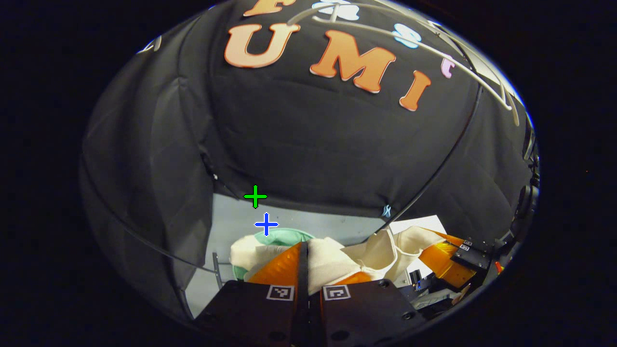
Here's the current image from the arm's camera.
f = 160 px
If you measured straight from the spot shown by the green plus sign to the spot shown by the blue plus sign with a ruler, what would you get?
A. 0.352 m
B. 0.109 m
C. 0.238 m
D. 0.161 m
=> C. 0.238 m
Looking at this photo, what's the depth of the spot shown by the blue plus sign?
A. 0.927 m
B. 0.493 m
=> A. 0.927 m
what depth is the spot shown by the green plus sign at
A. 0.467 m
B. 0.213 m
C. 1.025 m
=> C. 1.025 m
